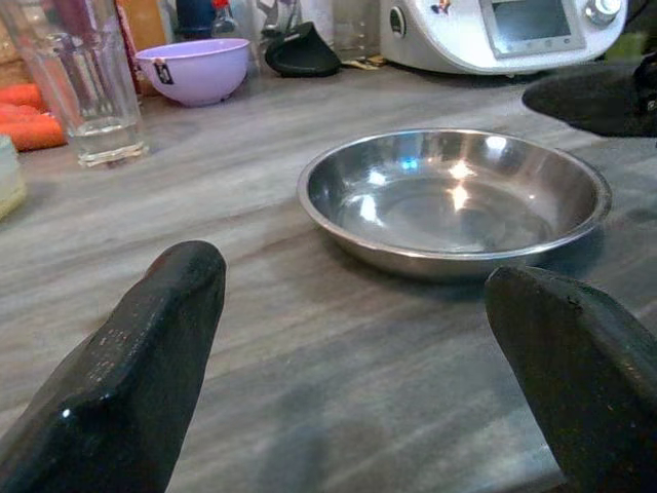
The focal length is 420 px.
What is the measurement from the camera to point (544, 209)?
9.12 inches

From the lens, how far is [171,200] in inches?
11.12

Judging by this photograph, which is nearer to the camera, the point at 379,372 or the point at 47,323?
the point at 379,372

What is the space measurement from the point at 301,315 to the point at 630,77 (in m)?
0.177

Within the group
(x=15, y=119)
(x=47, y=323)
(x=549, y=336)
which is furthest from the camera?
(x=15, y=119)

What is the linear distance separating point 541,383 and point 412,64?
1.732 feet

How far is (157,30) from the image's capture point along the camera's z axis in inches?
21.30

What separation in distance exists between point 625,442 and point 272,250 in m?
0.179

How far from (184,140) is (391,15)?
31.1 centimetres

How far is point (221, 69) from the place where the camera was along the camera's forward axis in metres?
0.472

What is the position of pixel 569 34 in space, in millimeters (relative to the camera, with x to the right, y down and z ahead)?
(267, -239, 473)

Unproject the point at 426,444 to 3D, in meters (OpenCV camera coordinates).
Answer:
(0.028, 0.059, 0.125)

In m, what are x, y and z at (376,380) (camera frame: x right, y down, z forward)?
(0.015, 0.047, 0.146)

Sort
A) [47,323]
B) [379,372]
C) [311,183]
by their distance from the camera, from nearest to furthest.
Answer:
1. [379,372]
2. [47,323]
3. [311,183]

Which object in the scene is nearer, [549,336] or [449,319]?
[549,336]

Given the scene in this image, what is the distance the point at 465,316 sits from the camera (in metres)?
0.169

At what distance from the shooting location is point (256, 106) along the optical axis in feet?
1.554

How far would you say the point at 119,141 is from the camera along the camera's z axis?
35.1cm

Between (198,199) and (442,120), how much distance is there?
0.232 metres

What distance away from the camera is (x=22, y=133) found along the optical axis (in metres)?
0.389

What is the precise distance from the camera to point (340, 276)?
197mm

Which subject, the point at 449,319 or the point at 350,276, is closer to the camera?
the point at 449,319

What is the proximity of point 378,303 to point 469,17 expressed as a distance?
416mm
